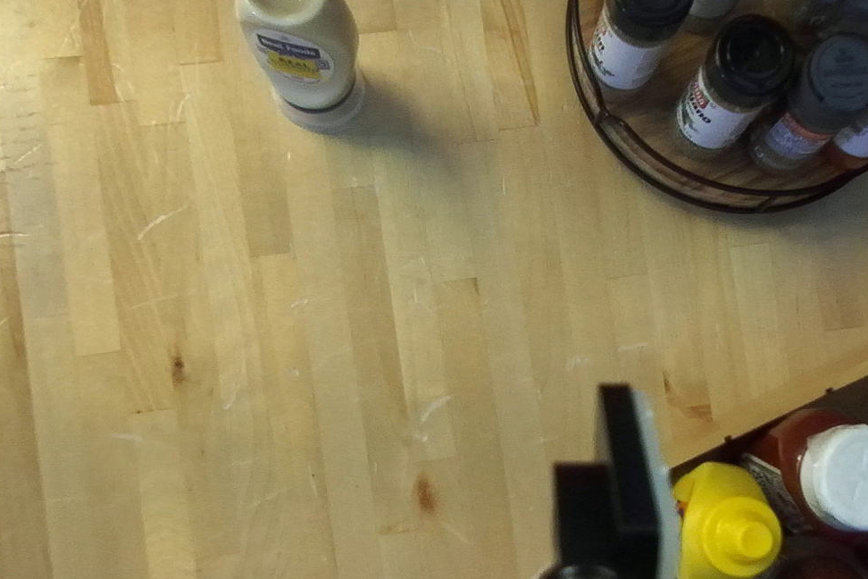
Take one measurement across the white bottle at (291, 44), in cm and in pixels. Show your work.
Real span ≈ 5.9 cm
Edge pixels: (258, 61), (351, 15)
Span in pixels = √((351 - 258)² + (61 - 15)²) = 104 px
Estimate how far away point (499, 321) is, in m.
0.606
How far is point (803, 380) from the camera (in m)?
0.619
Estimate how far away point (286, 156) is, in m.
0.600
